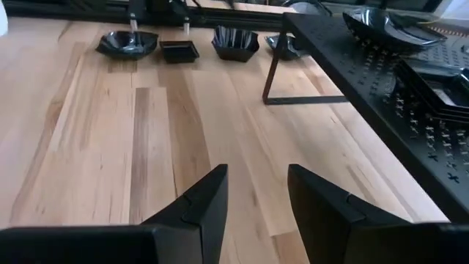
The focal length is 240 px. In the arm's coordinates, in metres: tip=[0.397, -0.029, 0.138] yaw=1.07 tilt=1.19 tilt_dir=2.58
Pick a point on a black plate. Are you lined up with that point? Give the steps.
Black plate: at (383, 29)
Going straight down, the gripper lands: below the picture
Gap right in the picture ≈ 0.138 m
Gap up in the picture ≈ 0.192 m
Picture right, in the arm's axes = (cos(yaw), sin(yaw)) = (cos(1.07), sin(1.07)) = (0.480, 0.877)
Picture up, in the arm's axes = (-sin(yaw), cos(yaw)) = (-0.877, 0.480)
Move = gap right × picture right + gap up × picture up = 0.138 × (0.480, 0.877) + 0.192 × (-0.877, 0.480) = (-0.102, 0.213) m
Goal = tip + move = (0.397, -0.029) + (-0.102, 0.213) = (0.295, 0.184) m
Distance to move = √((-0.102)² + 0.213²) = 0.236 m
Lined up (within 0.02 m)? 0.236 ≥ 0.02, so no
